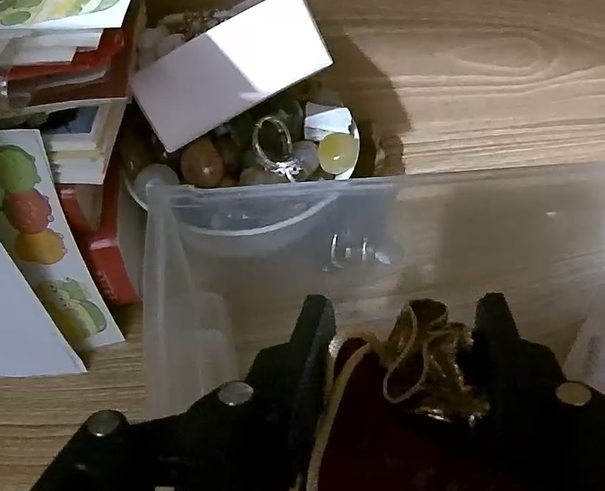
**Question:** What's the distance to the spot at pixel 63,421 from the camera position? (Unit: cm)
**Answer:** 17.1

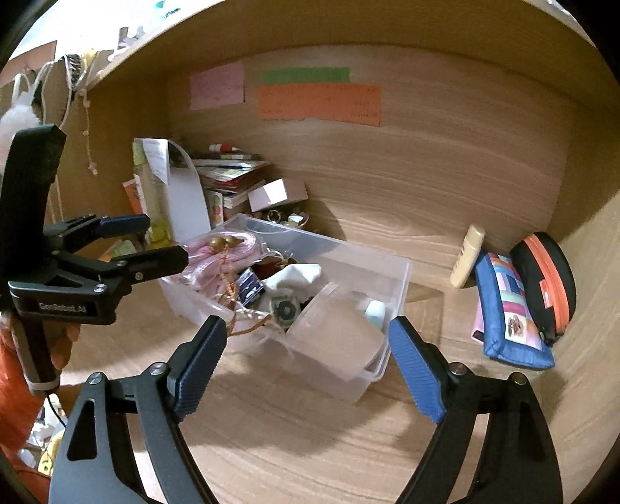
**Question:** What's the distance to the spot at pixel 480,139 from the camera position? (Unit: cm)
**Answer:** 24.0

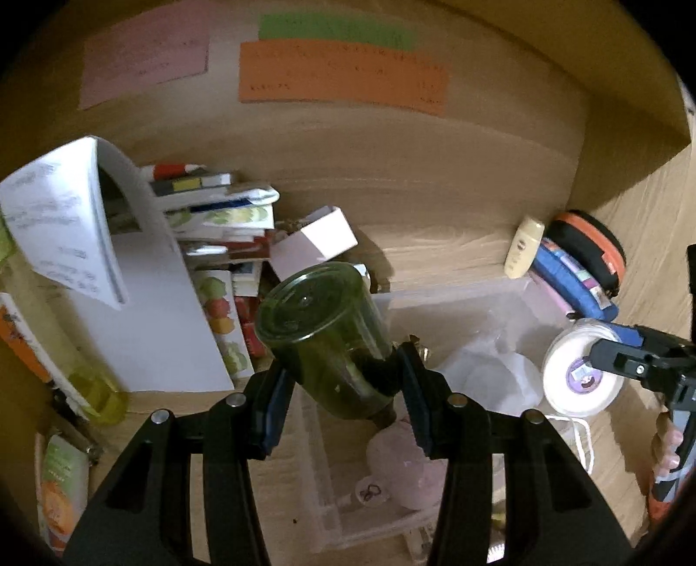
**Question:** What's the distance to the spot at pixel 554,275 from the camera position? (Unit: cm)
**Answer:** 30.4

